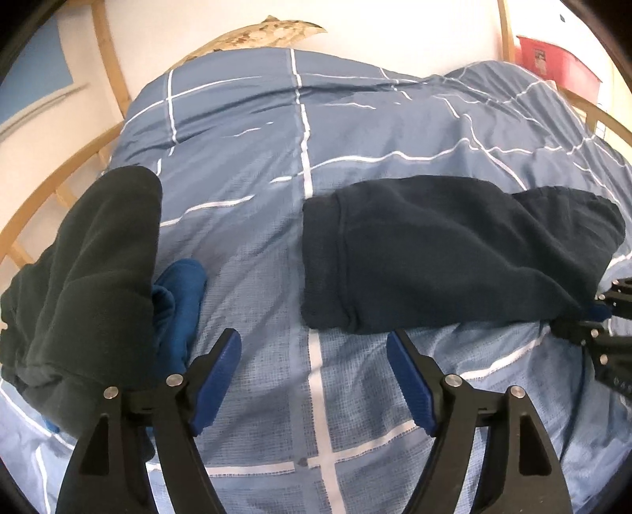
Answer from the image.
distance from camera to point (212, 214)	0.268 m.
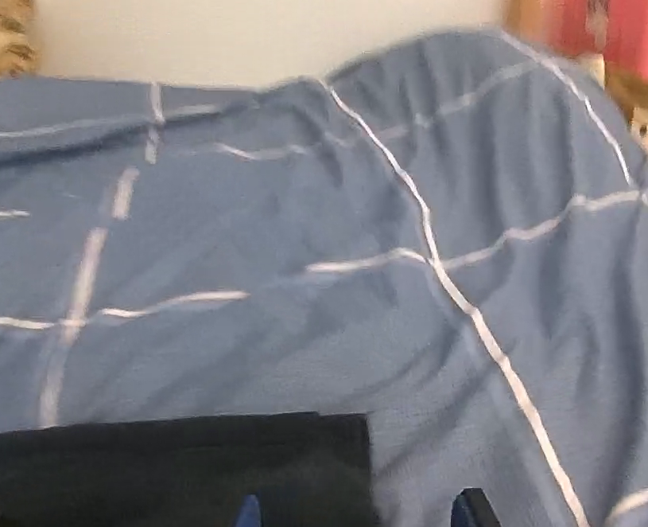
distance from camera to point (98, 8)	0.881 m.
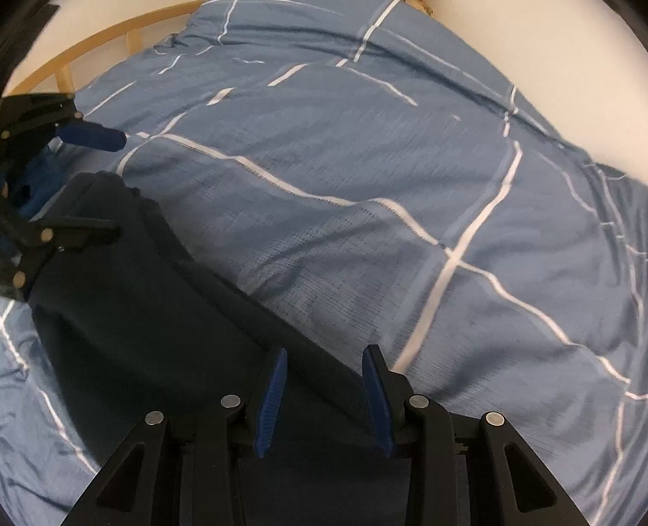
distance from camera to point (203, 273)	0.144 m.
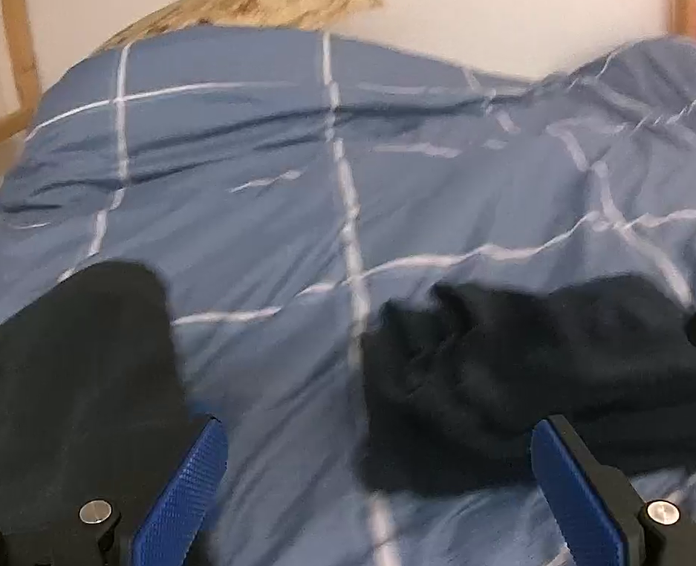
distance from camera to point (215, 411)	0.299 m.
